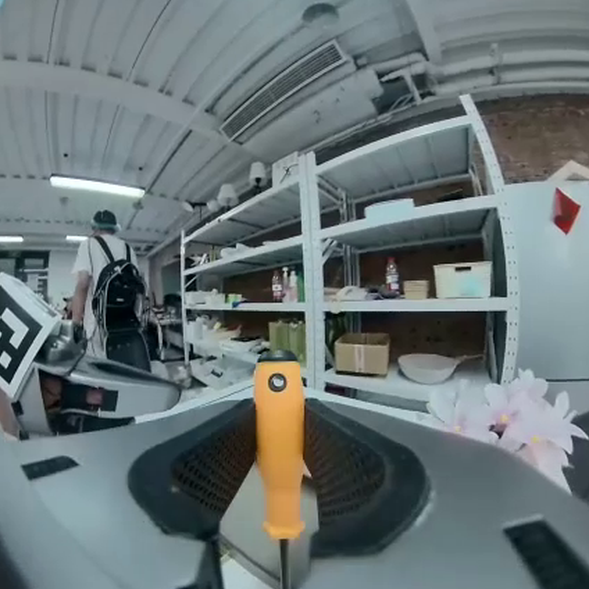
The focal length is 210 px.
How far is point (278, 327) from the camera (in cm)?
143.1
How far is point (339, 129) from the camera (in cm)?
154.4
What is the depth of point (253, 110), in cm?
138.9
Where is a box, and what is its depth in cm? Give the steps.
Pixel: (363, 354)
Opposite edges: (335, 354), (388, 354)
Apparent size = 388 - 335 = 53 px
True size ≈ 27.4 cm
Distance from the camera = focal length · true size / apparent size = 210 · 27.4 / 53 = 108.6 cm
